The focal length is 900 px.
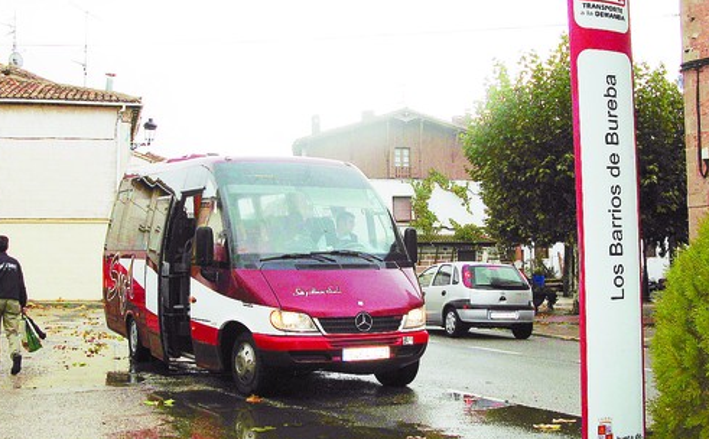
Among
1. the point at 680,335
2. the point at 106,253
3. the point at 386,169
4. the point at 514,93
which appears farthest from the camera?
the point at 386,169

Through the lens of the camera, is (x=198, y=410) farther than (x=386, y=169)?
No

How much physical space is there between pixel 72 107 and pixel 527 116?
20216 mm

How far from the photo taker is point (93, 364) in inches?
498

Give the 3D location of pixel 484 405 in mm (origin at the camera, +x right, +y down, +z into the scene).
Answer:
(1272, 1818, 8860)

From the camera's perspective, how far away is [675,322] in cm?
358

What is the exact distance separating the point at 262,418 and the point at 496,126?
2072cm

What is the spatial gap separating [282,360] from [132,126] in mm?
34087

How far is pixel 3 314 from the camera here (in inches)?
446

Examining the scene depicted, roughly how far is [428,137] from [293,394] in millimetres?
52070

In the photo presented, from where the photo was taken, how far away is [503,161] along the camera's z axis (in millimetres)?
27359

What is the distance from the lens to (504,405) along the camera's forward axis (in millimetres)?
8874

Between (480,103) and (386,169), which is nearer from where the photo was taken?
(480,103)

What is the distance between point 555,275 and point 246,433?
4449cm

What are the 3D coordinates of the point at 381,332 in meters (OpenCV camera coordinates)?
(0.28, 1.16, 9.20)

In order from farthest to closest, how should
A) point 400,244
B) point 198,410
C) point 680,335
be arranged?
1. point 400,244
2. point 198,410
3. point 680,335

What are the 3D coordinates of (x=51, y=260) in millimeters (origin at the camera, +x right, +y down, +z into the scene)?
(-12563, 1706, 36930)

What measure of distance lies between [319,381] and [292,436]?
372cm

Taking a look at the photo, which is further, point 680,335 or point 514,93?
point 514,93

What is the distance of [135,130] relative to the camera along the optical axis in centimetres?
4431

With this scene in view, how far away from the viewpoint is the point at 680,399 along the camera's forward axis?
3524 millimetres

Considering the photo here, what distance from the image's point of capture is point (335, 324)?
8.98 meters

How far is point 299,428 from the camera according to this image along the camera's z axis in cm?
755
